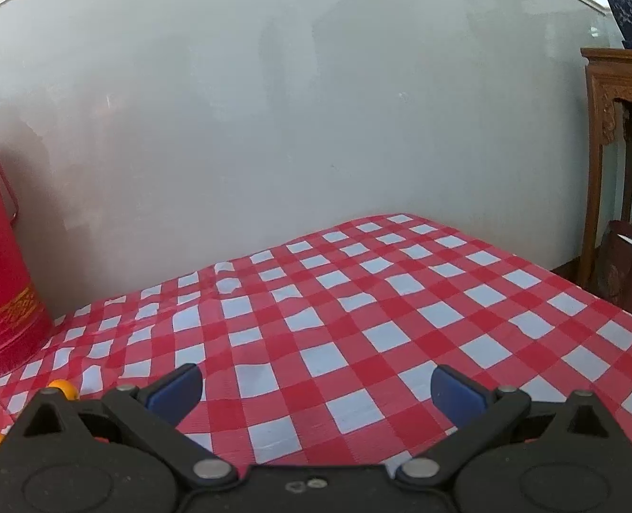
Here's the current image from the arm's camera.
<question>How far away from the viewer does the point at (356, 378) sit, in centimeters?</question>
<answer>approx. 25.4 centimeters</answer>
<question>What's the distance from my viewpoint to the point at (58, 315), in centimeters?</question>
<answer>approx. 46.1 centimeters</answer>
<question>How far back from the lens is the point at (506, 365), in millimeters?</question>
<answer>approx. 228 millimeters</answer>
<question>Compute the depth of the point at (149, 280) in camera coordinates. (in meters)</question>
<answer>approx. 0.506 meters</answer>
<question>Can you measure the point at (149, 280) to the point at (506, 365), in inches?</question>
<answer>approx. 19.3 inches</answer>
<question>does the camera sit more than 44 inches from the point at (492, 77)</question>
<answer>no</answer>
